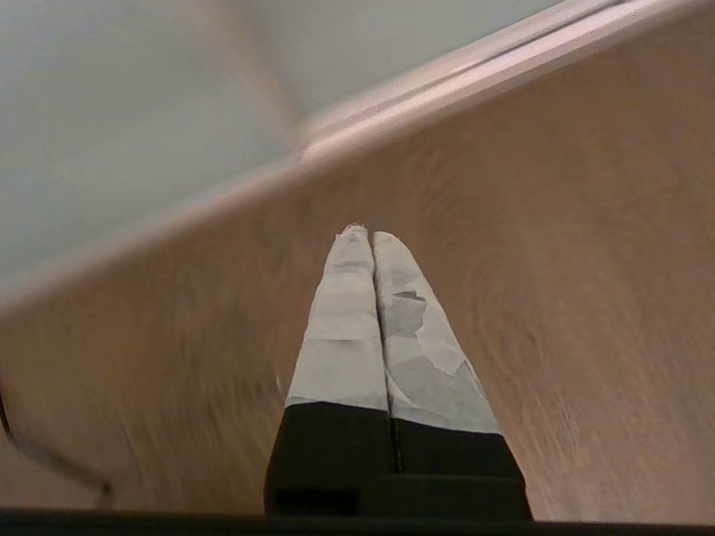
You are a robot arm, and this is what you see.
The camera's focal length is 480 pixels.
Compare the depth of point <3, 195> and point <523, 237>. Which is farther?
Point <523, 237>
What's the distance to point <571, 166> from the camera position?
~78.5 centimeters
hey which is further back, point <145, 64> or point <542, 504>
Point <542, 504>
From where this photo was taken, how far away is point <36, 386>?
~76.5 centimeters
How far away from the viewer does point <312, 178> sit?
~74.1 centimeters
